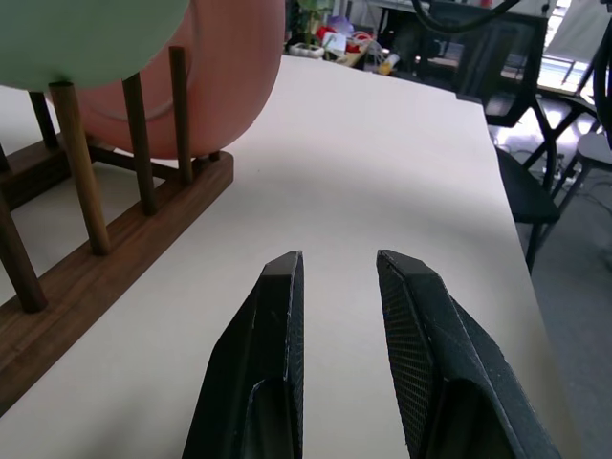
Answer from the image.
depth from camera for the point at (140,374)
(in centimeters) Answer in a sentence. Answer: The distance from the camera to the point at (140,374) is 15.6 centimeters.
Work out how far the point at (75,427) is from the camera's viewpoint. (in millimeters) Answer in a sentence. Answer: From the lens, the point at (75,427) is about 137 millimeters away.
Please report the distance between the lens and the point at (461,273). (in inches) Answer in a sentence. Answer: The range from the camera to the point at (461,273) is 9.5 inches.
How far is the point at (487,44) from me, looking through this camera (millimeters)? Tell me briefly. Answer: The depth of the point at (487,44) is 1213 millimeters.
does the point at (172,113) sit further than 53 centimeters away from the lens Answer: No.
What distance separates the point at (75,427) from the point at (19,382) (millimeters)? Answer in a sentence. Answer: In the real scene, the point at (75,427) and the point at (19,382) are separated by 29 millimeters, point to point.
